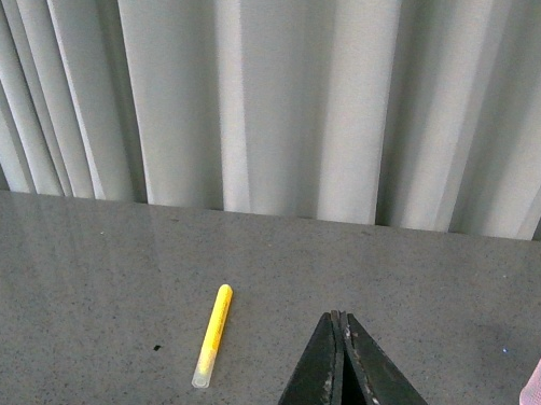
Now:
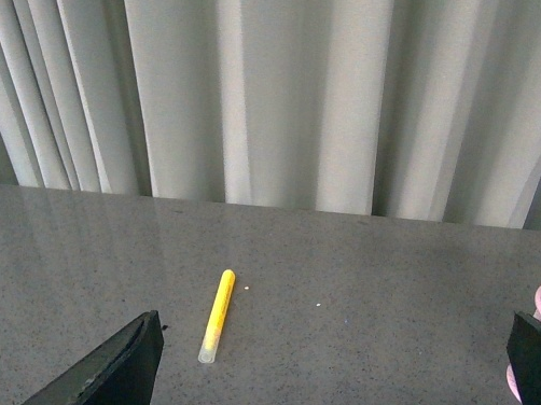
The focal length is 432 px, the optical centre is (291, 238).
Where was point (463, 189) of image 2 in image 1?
[471, 198]
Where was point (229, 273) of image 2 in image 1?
[225, 287]
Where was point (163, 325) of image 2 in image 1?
[155, 345]
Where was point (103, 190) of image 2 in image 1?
[97, 196]
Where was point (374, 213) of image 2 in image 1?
[378, 223]
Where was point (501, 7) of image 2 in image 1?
[514, 9]
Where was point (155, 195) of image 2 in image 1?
[151, 202]
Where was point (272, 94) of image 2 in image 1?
[272, 98]
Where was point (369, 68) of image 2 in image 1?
[374, 73]
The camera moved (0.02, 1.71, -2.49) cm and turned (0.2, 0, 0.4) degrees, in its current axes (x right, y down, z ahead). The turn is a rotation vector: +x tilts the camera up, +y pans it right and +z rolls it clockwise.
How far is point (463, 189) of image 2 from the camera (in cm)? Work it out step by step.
Same point in image 1: (471, 198)
Lens distortion: small
Without the rotation = (471, 198) rotated by (-0.2, 0, -0.4) degrees = (471, 198)
Shift in y = 198 − 189 = 9 px, too small to triangulate
Depth ≈ 67.1 cm
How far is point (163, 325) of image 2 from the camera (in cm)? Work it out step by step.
Same point in image 1: (155, 345)
Lens distortion: small
Without the rotation = (155, 345) rotated by (-0.2, 0, -0.4) degrees = (156, 348)
Shift in y = 348 − 325 = 23 px
Pixels from centre = 348 − 238 = 110 px
Depth = (focal length × move down − pixels from centre × move ahead) ÷ shift = (432 × 1.71 − 110 × (-2.49)) ÷ 23 = (738.72 − (-273.9)) ÷ 23 = 1012.62 ÷ 23 = 44.0 cm
